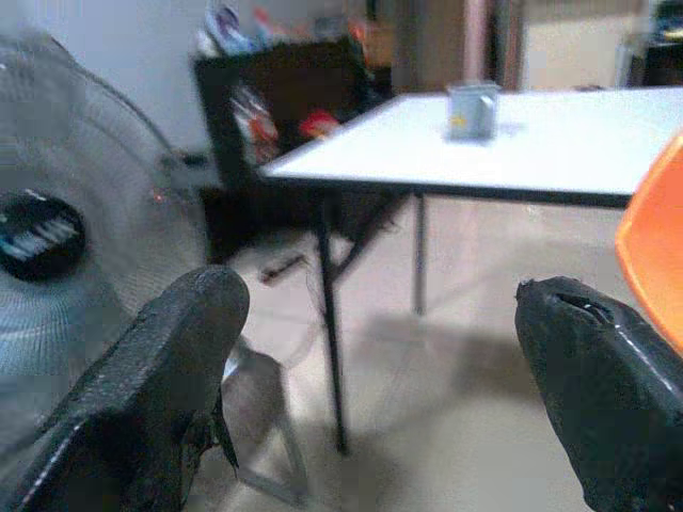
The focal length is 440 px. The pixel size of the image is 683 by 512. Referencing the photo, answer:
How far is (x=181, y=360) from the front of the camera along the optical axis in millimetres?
69

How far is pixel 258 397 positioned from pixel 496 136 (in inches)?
22.92

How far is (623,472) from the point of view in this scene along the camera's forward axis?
0.216 feet

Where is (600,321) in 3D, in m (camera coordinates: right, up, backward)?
(0.042, -0.010, -0.072)

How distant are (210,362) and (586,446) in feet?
0.221

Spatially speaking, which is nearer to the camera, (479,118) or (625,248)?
(625,248)

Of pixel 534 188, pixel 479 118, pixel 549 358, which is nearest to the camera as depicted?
pixel 549 358

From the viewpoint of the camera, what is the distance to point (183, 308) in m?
0.075

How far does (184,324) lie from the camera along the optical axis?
7.1 cm

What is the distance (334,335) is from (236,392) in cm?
24.6

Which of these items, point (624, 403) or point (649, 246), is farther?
point (649, 246)

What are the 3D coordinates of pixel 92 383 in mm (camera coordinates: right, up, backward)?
(-35, -17, -59)

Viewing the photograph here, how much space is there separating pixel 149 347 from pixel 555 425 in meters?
0.075

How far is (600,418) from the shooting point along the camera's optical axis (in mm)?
70

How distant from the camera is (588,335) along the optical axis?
72 millimetres

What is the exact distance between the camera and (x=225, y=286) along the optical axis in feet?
0.300

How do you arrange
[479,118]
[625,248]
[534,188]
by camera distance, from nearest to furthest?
1. [625,248]
2. [534,188]
3. [479,118]

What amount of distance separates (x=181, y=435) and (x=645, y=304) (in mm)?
237

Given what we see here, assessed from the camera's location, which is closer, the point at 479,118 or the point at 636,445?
the point at 636,445

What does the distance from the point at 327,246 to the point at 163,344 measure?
0.713 m

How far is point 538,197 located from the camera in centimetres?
51.9

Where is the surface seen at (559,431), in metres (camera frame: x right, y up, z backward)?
(0.041, -0.033, -0.082)

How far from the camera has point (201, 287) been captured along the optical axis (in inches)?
3.30
